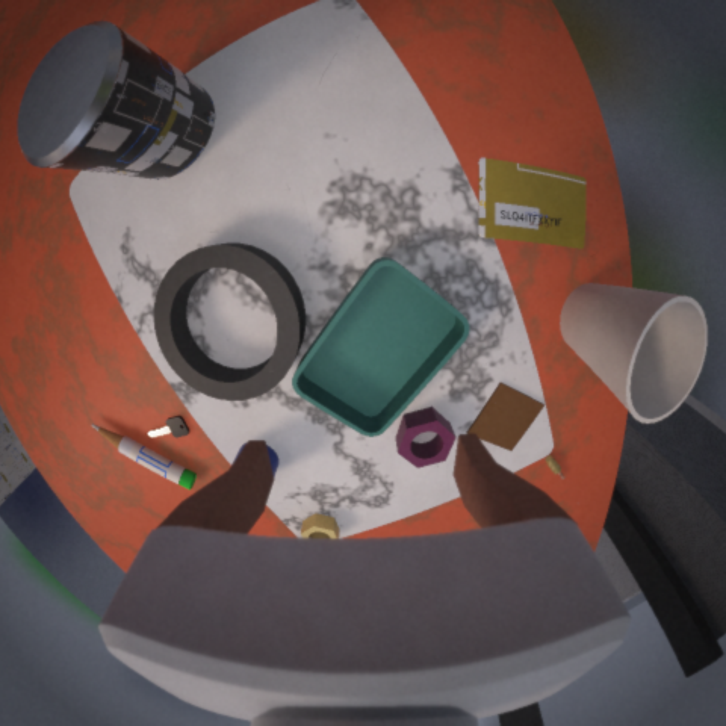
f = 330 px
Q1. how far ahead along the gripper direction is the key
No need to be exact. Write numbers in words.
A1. Twelve centimetres.

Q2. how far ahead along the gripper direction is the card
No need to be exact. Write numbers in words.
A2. Eleven centimetres.

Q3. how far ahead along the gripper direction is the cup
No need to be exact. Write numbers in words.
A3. Four centimetres.

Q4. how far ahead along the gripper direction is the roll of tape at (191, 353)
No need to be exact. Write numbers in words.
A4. Ten centimetres.

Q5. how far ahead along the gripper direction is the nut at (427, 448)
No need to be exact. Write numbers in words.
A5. Eleven centimetres.

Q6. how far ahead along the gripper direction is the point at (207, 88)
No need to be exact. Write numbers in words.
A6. Eleven centimetres.

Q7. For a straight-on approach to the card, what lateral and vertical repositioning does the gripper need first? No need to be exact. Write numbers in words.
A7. Eleven centimetres to the right / eleven centimetres up.

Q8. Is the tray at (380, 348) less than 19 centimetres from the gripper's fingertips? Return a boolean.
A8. True

